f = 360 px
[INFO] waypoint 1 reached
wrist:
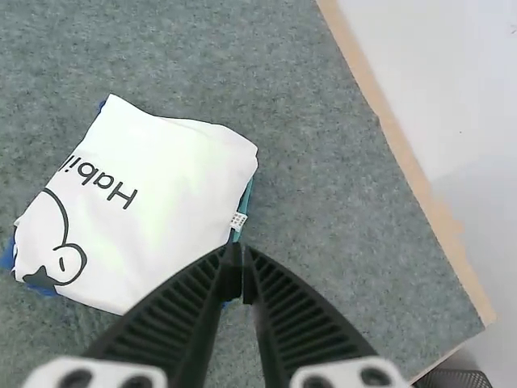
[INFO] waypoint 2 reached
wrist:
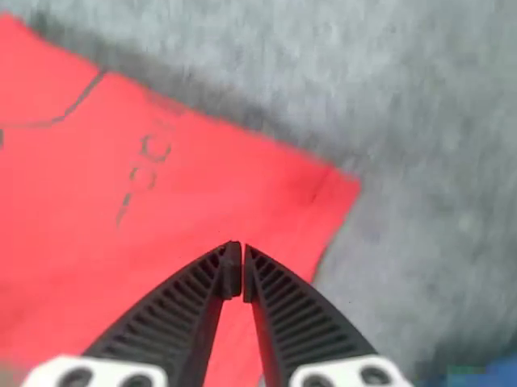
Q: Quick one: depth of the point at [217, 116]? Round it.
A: Looks like 7 inches.
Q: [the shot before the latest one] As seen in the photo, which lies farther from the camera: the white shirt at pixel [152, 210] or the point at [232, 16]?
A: The farther one is the point at [232, 16].
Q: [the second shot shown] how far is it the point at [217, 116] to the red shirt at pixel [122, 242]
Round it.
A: Approximately 3 inches.
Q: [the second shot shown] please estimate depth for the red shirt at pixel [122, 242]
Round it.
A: Estimated at 7 inches.
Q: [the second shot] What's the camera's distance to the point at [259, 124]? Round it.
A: Looks like 7 inches.
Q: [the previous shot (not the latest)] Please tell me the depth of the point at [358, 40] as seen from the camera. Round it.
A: I'd say 21 inches.
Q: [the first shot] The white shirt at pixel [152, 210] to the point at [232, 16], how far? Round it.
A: Around 12 inches, point to point.
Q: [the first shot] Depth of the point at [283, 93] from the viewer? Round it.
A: It's about 18 inches away.
